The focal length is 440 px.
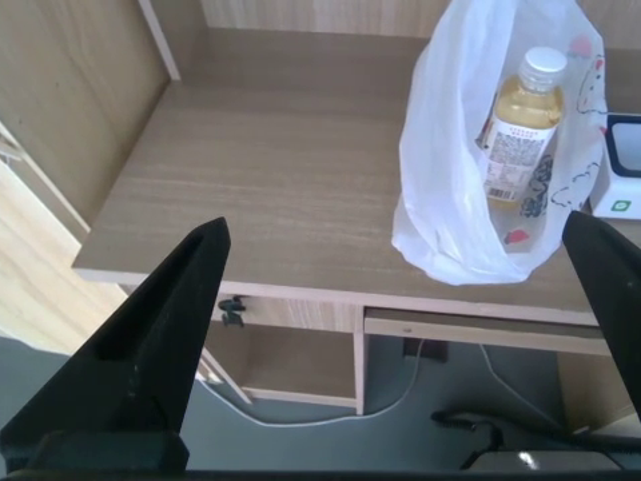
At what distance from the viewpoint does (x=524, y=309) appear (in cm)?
42.0

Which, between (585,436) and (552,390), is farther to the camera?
(552,390)

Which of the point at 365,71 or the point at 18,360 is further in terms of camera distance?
the point at 18,360

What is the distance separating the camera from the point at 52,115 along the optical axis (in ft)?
1.586

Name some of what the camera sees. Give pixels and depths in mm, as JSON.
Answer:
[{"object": "bag", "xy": [453, 219], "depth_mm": 353}, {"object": "bottle", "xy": [522, 127], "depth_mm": 399}]

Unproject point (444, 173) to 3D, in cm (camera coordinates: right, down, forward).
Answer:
(10.2, -5.6, 36.2)

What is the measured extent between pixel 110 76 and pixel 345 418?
0.828m

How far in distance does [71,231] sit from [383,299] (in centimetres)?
37.6

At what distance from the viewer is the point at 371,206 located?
500 millimetres

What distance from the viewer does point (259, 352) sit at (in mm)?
1006

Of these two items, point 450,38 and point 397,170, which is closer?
point 450,38

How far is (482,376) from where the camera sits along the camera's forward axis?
1051 mm

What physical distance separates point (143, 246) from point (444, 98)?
33.9 cm

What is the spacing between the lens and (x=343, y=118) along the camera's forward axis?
1.930 feet

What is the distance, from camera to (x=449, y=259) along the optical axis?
0.379m

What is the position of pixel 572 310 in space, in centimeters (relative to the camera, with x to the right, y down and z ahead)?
(24.6, 6.9, 41.4)

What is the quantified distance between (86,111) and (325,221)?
30.1 cm

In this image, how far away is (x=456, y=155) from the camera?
13.62 inches
